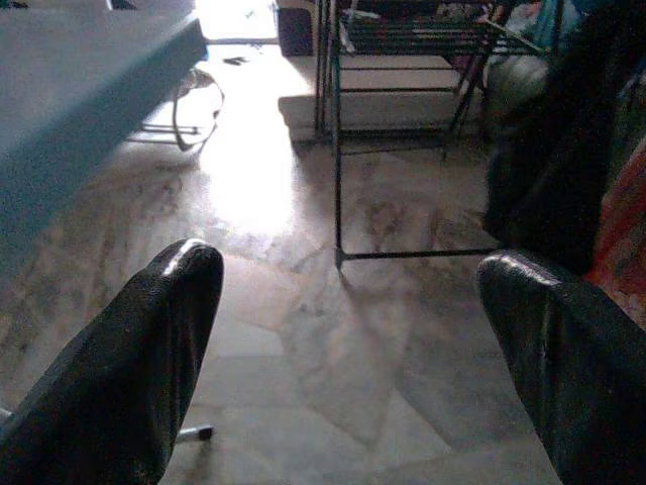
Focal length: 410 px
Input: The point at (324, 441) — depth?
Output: ~31.5 inches
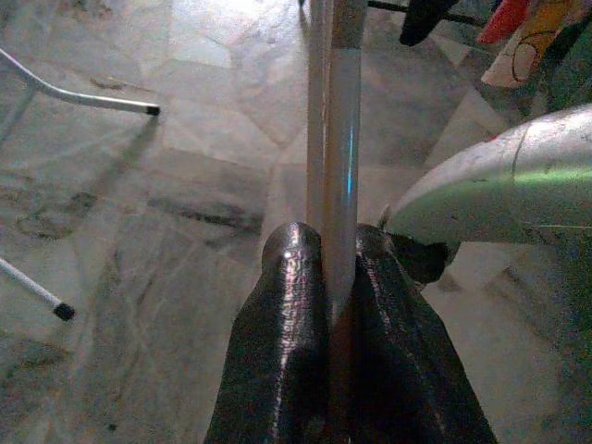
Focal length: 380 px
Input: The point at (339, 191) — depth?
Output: ~2.7 inches
